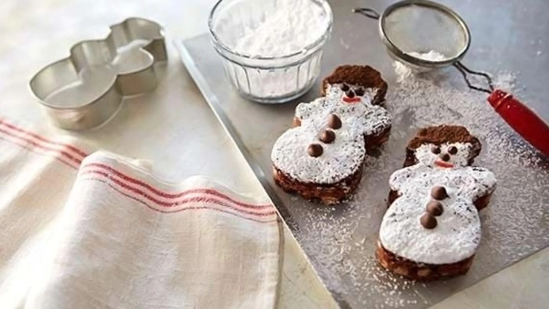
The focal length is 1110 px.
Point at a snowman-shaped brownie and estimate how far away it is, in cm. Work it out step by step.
Pixel: (435, 205)
Endpoints: (416, 278), (457, 126)
Size in pixels = sqrt((457 - 416)^2 + (278 - 126)^2) = 157 px
True size: about 9.2 cm
Distance = focal length * true size / size in pixels = 1110 * 9.2 / 157 = 65.0 cm
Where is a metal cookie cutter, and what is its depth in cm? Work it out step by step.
Pixel: (100, 74)
Endpoints: (47, 110), (163, 33)
Size in pixels = sqrt((163 - 47)^2 + (110 - 33)^2) = 139 px
True size: about 9.9 cm
Distance = focal length * true size / size in pixels = 1110 * 9.9 / 139 = 79.1 cm
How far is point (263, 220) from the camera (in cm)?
68.7
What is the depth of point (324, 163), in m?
0.67
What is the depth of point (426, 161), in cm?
67.7
